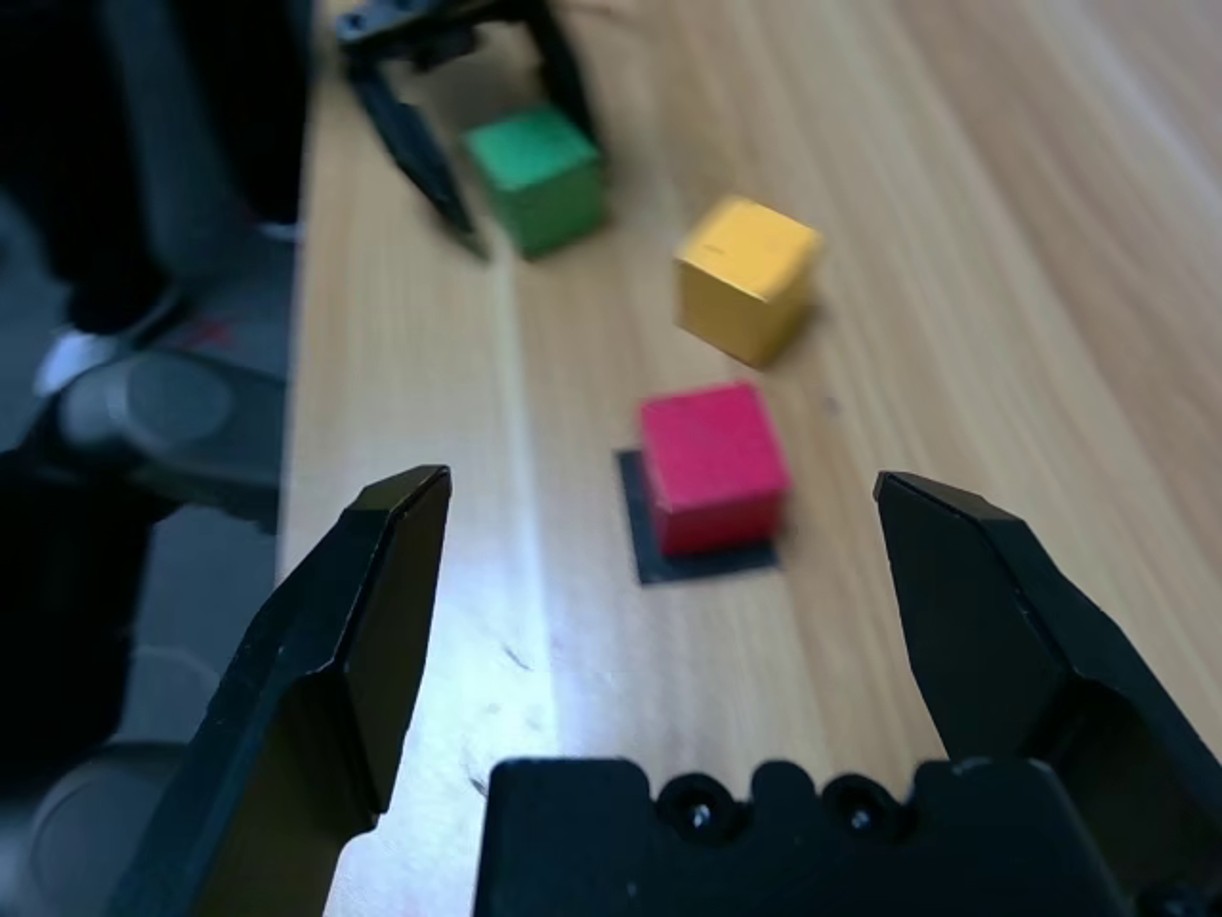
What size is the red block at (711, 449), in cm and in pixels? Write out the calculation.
Real span ≈ 5.5 cm
Edge pixels: (701, 392), (730, 548)
Span in pixels = √((730 - 701)² + (548 - 392)²) = 159 px
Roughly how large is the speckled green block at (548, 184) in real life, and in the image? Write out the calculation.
Real span ≈ 5.5 cm
Edge pixels: (519, 115), (571, 238)
Span in pixels = √((571 - 519)² + (238 - 115)²) = 134 px
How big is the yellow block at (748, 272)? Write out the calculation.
Real span ≈ 5.4 cm
Edge pixels: (711, 342), (780, 216)
Span in pixels = √((780 - 711)² + (342 - 216)²) = 144 px
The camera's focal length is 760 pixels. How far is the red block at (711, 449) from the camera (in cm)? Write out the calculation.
Distance = focal length · real span / span in pixels = 760 · 5.5 / 159 = 26.3 cm
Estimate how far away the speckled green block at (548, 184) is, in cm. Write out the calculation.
Distance = focal length · real span / span in pixels = 760 · 5.5 / 134 = 31.2 cm
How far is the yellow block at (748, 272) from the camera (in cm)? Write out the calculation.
Distance = focal length · real span / span in pixels = 760 · 5.4 / 144 = 28.5 cm
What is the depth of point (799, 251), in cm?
27.9
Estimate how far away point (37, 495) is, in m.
0.420
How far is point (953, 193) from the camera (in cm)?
34.1
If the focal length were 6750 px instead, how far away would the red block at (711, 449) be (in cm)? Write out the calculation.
Distance = focal length · real span / span in pixels = 6750 · 5.5 / 159 = 233.5 cm
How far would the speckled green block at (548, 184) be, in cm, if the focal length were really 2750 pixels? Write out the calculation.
Distance = focal length · real span / span in pixels = 2750 · 5.5 / 134 = 112.9 cm
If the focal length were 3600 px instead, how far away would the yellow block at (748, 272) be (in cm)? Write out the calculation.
Distance = focal length · real span / span in pixels = 3600 · 5.4 / 144 = 135.0 cm
